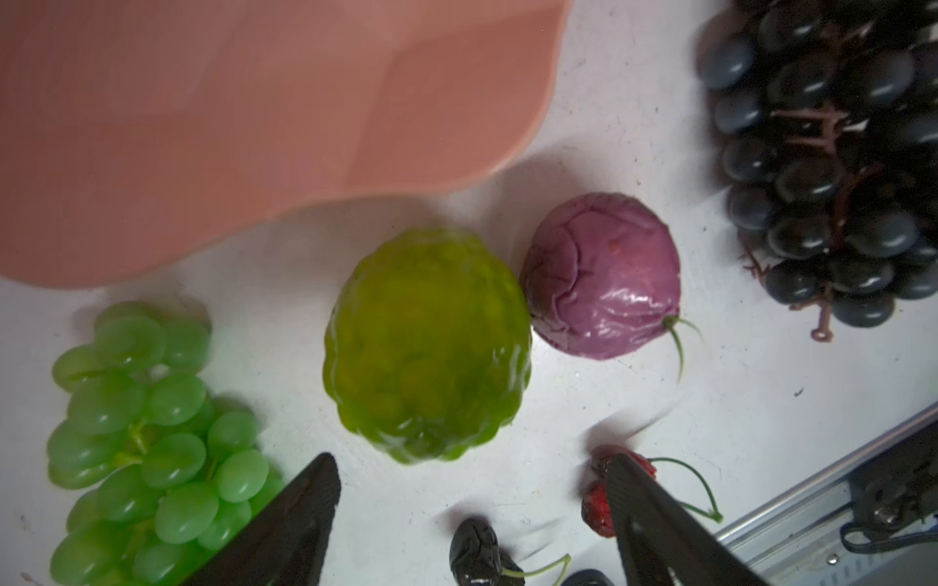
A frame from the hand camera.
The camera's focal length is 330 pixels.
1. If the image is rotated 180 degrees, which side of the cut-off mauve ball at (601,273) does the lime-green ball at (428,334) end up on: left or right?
Right.
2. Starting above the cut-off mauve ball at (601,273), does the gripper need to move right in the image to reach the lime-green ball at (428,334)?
No.
